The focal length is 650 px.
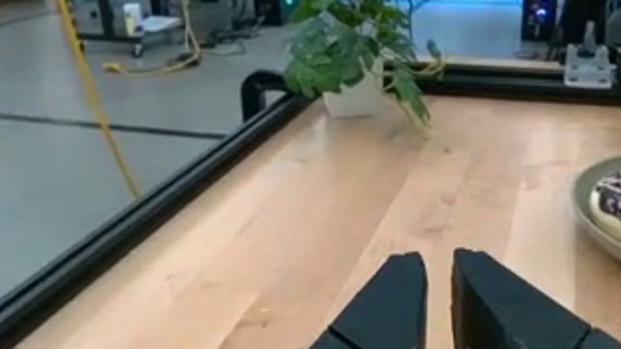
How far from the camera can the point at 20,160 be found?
257.7 centimetres

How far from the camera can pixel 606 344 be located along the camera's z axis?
0.223 feet

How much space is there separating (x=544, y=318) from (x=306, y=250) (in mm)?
376

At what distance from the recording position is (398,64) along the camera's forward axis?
0.637 metres

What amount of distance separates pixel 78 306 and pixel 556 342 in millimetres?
384

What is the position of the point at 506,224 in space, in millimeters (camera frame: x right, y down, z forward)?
(142, 36, 457)

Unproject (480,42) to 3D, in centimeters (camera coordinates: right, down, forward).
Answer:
(86.4, -66.9, 319.5)

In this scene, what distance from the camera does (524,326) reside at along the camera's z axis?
74 millimetres

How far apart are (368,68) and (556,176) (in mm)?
213

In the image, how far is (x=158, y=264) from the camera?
0.449 meters

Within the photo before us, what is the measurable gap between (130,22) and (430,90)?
3.350 m

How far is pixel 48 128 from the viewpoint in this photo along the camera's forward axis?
113.44 inches

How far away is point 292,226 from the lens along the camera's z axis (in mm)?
479

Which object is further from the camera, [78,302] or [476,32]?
[476,32]

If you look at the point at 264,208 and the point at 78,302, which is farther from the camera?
the point at 264,208

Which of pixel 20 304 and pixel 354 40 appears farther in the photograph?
pixel 354 40

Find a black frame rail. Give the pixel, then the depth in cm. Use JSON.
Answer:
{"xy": [110, 246], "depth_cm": 45.2}

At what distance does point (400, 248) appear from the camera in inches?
17.37
